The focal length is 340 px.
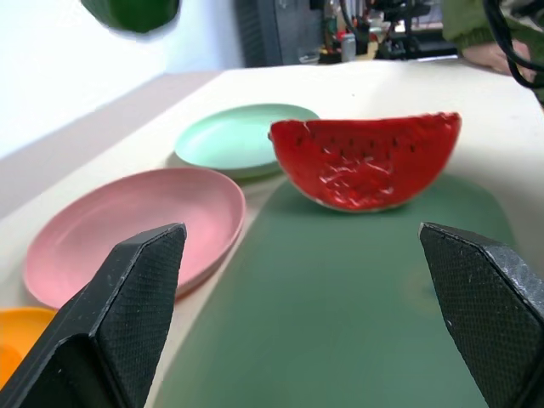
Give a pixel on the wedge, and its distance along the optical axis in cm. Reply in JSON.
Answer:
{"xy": [365, 160], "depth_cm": 28.7}

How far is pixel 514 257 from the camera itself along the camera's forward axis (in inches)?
2.78

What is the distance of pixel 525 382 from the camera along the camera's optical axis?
61mm

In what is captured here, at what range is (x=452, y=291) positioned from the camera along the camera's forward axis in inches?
3.31

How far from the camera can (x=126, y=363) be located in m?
0.064

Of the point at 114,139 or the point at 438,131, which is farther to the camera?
the point at 114,139

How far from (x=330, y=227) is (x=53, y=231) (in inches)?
10.29

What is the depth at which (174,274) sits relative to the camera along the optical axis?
0.091 m

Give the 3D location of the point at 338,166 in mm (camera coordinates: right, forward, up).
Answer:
(58, 293, 34)

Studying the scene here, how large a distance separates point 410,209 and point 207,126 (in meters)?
0.321

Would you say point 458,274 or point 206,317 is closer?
point 458,274

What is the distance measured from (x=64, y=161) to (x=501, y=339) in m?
0.573

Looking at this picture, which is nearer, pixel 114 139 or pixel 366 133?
pixel 366 133

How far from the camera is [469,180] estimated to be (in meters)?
0.322

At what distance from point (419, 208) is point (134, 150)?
0.397m

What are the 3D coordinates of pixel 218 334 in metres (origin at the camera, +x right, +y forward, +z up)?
(-0.036, 0.222, -0.086)

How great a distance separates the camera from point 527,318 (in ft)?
0.198

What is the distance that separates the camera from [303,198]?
0.334m
